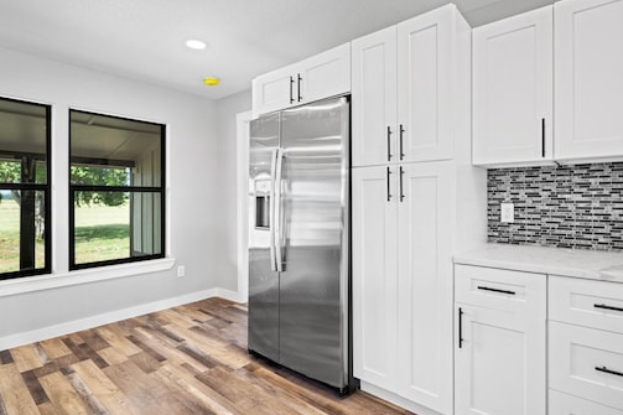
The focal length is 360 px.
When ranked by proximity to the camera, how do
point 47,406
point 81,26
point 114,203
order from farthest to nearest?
point 114,203
point 81,26
point 47,406

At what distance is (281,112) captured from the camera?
8.48 feet

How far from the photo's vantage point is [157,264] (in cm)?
411

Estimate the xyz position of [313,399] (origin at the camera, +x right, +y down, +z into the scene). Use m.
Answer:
(0.02, 1.18, 2.21)

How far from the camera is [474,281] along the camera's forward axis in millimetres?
1730

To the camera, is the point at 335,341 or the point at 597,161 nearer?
the point at 597,161

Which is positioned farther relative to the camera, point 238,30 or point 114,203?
point 114,203

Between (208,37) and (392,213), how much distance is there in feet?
6.70

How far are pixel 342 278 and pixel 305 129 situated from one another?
100 centimetres

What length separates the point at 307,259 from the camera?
240cm

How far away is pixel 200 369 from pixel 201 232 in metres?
2.11

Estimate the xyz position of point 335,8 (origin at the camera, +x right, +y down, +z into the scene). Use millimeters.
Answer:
(163, -1315, 2432)

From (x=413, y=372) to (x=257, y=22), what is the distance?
99.9 inches

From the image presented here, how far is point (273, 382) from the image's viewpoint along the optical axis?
245 cm

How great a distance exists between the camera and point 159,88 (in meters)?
4.13

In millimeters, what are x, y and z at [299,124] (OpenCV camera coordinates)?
(-75, -554, 2461)

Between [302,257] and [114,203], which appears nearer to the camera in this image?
[302,257]

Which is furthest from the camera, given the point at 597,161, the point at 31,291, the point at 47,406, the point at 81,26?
the point at 31,291

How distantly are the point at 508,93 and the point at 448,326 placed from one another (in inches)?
50.1

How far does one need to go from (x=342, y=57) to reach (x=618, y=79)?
1.46 meters

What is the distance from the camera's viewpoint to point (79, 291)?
11.8 ft

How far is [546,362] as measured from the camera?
151cm

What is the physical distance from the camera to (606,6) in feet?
5.31
